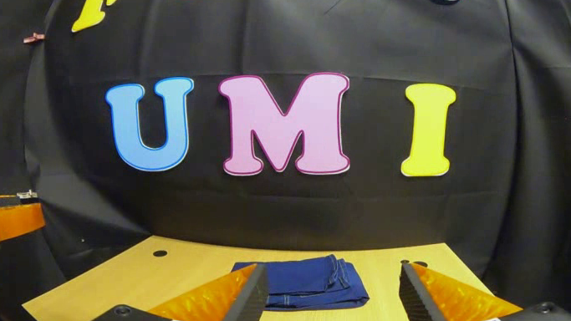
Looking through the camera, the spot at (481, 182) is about 655 millimeters away.
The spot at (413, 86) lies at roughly 616 millimeters from the camera.
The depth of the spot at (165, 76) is 675 millimeters.
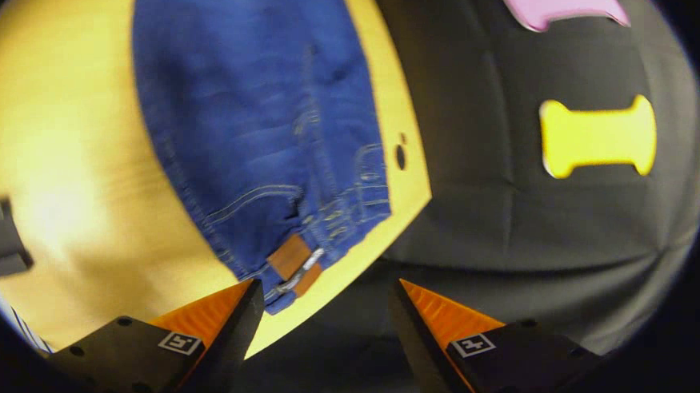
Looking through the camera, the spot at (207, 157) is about 169 millimeters away.
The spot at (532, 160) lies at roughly 434 millimeters from the camera.
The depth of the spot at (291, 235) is 226 millimeters.
